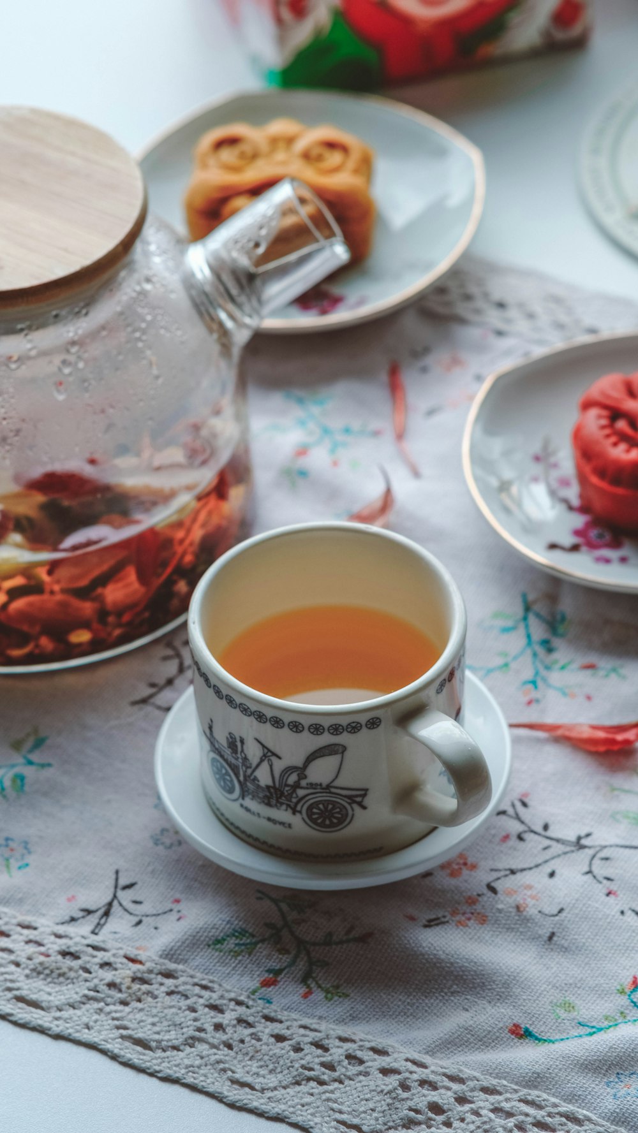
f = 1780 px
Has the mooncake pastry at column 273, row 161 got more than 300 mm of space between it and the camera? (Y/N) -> Y.
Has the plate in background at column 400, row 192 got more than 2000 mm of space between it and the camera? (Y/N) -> N.
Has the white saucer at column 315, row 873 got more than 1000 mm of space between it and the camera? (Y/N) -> N.
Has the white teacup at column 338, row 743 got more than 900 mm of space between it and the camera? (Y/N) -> N.
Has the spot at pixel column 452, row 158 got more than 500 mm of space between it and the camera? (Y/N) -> Y.
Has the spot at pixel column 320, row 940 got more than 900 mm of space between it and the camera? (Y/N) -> N.
